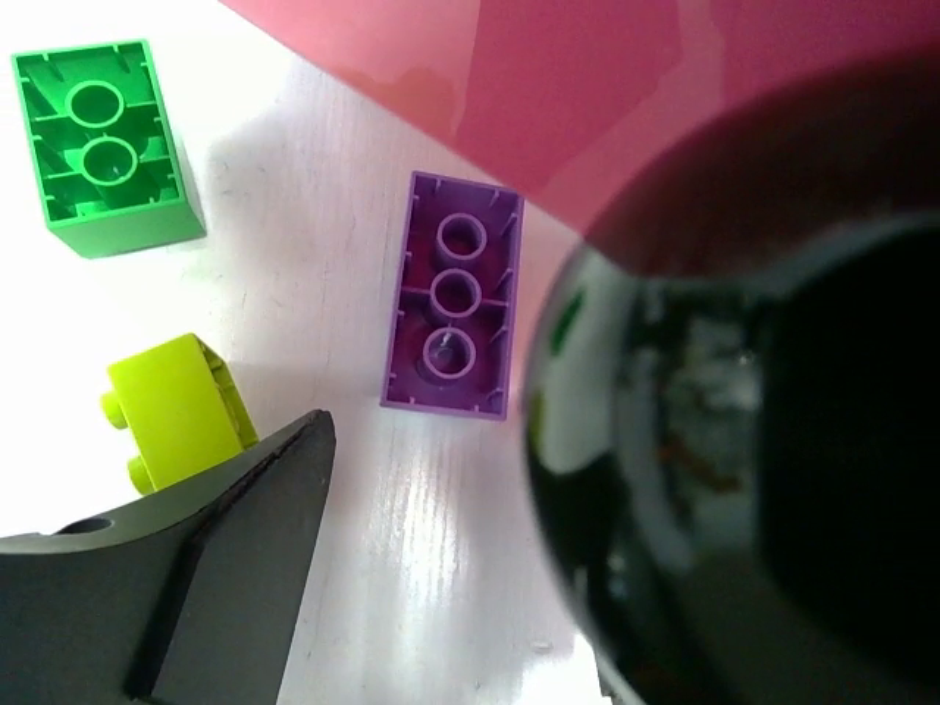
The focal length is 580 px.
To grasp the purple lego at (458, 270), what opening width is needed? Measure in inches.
1.2 in
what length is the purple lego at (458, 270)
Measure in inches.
2.4 in
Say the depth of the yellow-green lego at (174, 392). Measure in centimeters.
12.2 cm
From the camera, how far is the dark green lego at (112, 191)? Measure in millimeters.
139 mm
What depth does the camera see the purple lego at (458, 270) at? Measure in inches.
5.9 in
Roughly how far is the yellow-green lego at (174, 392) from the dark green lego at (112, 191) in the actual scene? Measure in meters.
0.056 m
